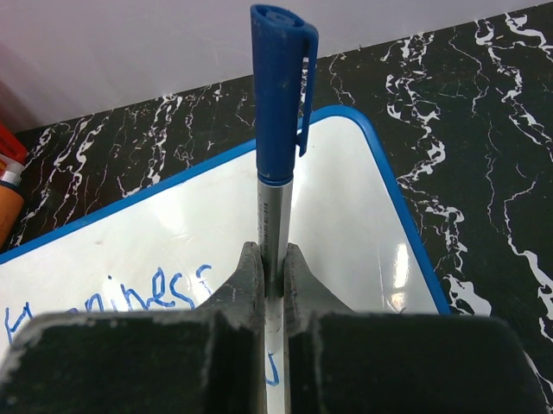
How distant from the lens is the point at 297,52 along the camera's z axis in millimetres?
68

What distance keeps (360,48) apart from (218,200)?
0.376 metres

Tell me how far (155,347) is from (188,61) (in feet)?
1.691

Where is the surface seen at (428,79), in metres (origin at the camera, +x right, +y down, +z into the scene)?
(0.171, -0.152, 0.388)

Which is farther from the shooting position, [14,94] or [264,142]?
[14,94]

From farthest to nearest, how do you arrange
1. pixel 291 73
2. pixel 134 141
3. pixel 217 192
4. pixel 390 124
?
1. pixel 134 141
2. pixel 390 124
3. pixel 217 192
4. pixel 291 73

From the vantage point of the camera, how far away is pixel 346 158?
177 mm

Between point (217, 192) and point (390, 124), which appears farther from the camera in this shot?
point (390, 124)

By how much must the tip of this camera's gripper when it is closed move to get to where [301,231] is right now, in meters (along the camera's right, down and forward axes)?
(0.013, -0.008, 0.028)

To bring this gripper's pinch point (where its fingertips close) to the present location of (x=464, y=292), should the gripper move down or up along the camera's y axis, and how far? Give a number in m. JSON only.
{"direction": "down", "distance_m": 0.043}

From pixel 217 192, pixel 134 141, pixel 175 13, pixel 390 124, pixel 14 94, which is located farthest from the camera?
pixel 14 94

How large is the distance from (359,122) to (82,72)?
0.488m

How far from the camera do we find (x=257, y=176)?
96 millimetres

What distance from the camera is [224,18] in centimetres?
42.7

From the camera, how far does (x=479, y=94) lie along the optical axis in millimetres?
356

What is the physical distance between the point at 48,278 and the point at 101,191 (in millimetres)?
276

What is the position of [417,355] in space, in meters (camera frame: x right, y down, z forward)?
(0.013, 0.014, 0.032)

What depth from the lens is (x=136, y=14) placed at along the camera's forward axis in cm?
42.3

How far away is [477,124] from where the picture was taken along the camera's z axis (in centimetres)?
33.6

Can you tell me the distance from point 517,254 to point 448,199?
0.224ft

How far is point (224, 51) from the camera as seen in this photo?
466mm

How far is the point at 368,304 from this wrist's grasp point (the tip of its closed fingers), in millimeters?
55

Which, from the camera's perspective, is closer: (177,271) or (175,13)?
(177,271)

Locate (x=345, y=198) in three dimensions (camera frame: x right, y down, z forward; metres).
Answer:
(0.033, -0.006, 0.173)

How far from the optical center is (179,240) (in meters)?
0.186

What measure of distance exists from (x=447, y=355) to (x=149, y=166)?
45.9cm

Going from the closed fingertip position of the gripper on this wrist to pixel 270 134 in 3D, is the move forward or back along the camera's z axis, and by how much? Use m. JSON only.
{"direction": "back", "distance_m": 0.067}
